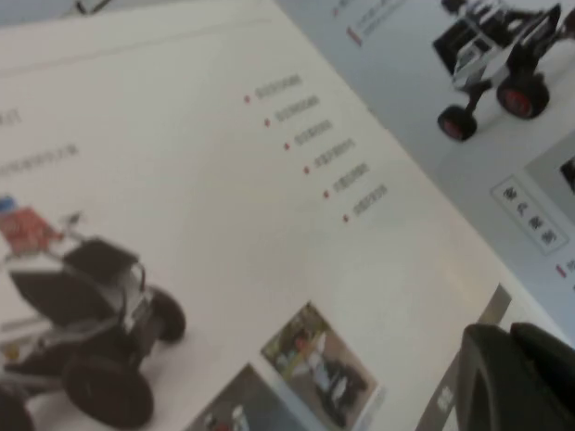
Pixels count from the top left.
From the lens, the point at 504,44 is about 25.3 centimeters away.
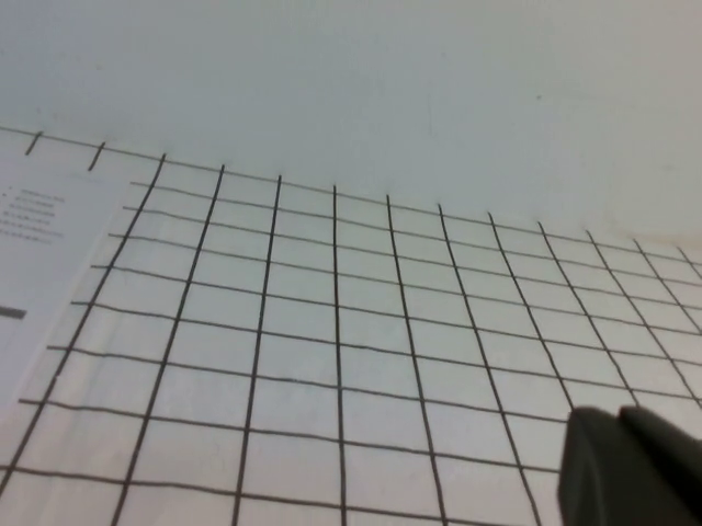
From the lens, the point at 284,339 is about 41.5 centimeters away.
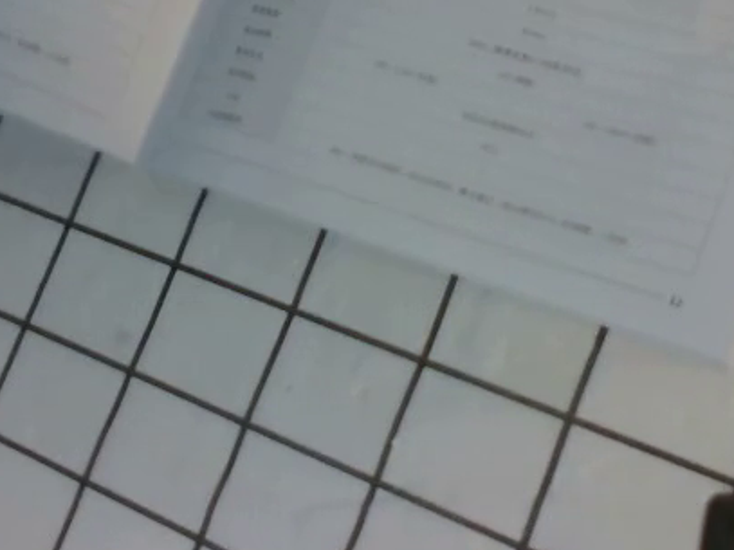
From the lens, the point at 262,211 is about 38.0 centimeters away.
